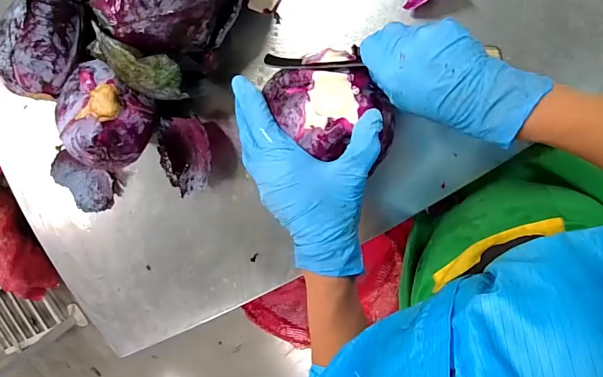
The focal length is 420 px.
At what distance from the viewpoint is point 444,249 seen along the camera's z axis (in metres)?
0.422

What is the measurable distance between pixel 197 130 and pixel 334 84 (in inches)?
9.06

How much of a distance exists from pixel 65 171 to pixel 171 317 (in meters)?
0.277

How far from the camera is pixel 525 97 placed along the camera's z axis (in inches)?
10.32

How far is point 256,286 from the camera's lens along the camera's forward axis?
55.6cm

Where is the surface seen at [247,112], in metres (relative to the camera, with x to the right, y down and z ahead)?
(-0.045, -0.062, 0.343)

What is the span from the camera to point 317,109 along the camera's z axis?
1.070 ft

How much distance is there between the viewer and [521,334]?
196 mm

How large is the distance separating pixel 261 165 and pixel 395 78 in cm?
12.9

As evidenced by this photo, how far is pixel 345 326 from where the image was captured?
351 millimetres

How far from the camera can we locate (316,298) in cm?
35.7

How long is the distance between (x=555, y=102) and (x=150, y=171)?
488mm

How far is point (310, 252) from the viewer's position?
1.122ft

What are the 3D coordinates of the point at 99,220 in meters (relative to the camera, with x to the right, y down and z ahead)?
(-0.317, 0.055, 0.601)

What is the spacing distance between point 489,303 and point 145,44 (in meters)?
0.373

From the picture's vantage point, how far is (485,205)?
1.425 feet

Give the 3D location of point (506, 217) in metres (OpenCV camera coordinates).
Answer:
(0.206, 0.033, 0.387)
